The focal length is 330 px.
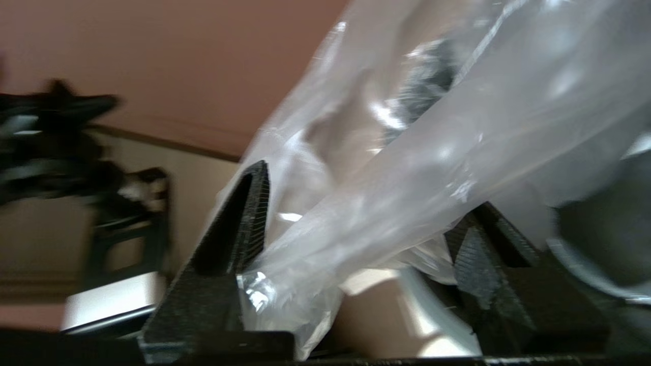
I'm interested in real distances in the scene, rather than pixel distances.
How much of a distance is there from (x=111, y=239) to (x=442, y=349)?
58.2cm

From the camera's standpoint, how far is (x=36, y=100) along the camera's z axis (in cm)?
38.3

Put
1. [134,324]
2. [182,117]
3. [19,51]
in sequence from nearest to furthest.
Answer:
[134,324]
[19,51]
[182,117]

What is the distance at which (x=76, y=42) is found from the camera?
1.868 feet

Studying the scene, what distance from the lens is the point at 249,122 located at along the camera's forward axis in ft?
2.597

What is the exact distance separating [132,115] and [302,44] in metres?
0.390

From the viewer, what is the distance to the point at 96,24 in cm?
55.8

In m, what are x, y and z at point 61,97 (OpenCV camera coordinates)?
(-0.323, -0.107, 0.398)

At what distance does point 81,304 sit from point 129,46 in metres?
0.446

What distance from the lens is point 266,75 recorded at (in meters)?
0.714

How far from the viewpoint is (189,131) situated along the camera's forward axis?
0.759m

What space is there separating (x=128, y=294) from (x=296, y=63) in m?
0.536

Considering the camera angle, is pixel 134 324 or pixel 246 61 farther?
pixel 246 61

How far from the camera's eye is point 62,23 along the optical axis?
544 millimetres

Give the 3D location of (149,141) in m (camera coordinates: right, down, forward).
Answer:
(-0.401, -0.099, 0.745)

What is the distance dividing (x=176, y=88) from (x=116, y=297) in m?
0.414

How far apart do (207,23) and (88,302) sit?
0.508 meters

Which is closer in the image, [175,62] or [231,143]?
[175,62]

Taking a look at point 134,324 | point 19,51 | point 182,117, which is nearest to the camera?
point 134,324

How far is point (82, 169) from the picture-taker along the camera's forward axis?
452 millimetres

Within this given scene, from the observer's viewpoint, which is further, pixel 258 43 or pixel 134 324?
pixel 258 43

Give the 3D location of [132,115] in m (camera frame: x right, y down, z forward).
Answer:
(-0.409, -0.148, 0.694)

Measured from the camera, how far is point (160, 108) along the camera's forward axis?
69.8 cm
